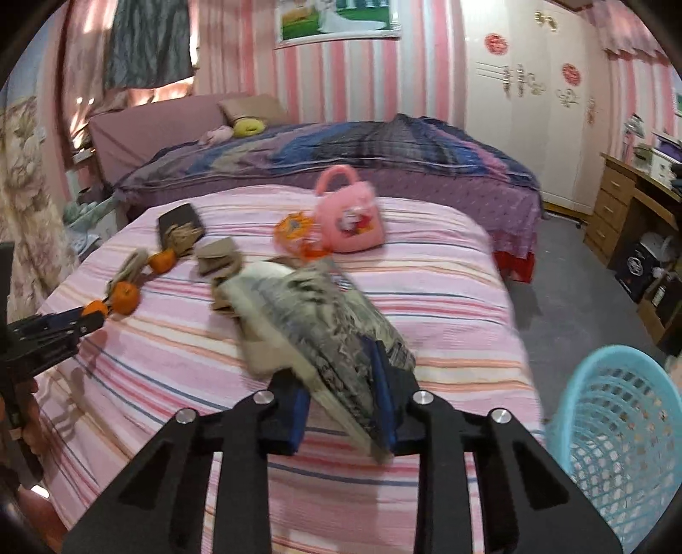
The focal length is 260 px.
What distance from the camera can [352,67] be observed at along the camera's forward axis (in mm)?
2021

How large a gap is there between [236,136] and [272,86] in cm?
124.1

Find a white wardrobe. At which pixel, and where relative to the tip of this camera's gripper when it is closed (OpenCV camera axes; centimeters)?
(533, 107), offset (156.6, -144.6, 122.2)

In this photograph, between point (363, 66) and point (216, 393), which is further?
point (363, 66)

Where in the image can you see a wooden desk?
(627,205)

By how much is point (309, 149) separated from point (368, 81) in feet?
6.496

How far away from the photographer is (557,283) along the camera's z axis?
100.8 centimetres

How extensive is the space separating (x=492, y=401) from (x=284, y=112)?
3.009 metres

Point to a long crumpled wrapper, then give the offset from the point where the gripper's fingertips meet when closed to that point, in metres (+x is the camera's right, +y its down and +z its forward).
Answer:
[316, 324], offset (-0.011, -0.018, -0.024)

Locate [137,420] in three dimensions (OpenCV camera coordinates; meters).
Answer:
(-0.158, 0.109, 0.134)

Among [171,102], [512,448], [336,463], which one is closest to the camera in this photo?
[512,448]

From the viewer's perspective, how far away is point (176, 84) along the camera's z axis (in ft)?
4.531

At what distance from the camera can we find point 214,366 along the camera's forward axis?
0.604ft

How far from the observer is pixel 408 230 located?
333mm

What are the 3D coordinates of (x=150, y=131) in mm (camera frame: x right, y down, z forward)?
(-1370, -1059, 1280)

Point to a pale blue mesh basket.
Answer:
(618, 426)

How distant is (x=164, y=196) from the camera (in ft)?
3.327

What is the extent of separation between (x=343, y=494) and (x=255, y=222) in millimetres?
361

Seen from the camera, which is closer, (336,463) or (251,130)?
(336,463)

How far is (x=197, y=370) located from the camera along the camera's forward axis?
0.179 m

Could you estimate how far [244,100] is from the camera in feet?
6.917
